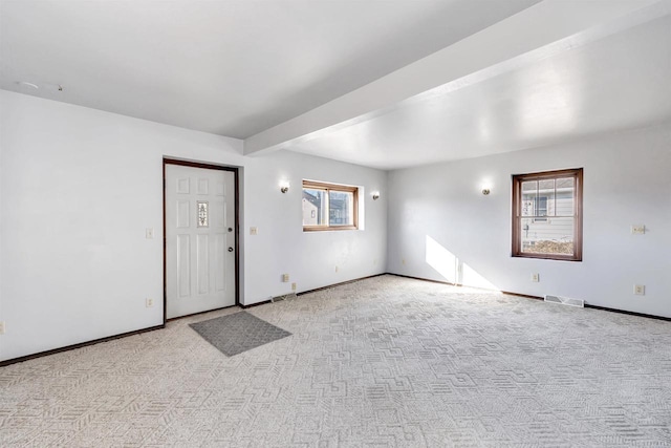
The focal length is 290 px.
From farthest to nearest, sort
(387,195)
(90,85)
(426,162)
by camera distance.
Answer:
(387,195) > (426,162) > (90,85)

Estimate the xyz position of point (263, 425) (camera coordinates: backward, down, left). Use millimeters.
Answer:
(-1941, 1325, 473)

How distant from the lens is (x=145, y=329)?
354 centimetres

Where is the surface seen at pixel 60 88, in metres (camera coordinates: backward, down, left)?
(-2.70, -1.24, 2.52)

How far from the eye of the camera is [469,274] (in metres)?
5.65

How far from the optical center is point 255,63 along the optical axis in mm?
2275

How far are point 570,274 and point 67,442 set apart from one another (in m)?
5.96

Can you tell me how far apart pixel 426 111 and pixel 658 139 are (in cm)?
329

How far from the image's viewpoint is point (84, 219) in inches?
123

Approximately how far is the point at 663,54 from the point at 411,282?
15.5ft

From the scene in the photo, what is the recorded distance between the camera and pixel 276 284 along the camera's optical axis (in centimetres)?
485

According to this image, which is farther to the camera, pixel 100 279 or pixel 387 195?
pixel 387 195

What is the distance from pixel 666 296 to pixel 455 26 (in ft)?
15.1

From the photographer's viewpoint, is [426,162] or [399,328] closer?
[399,328]

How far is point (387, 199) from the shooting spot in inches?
275

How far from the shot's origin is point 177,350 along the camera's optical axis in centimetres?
303

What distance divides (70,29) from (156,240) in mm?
2340

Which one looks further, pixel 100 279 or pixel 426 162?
pixel 426 162

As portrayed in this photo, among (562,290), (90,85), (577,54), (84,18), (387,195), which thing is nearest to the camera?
(84,18)

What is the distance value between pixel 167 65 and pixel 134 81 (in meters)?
0.51

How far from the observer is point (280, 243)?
491cm

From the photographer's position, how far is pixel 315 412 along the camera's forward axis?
81.1 inches

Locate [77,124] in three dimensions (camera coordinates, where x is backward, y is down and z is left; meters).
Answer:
(-3.09, -1.04, 2.71)
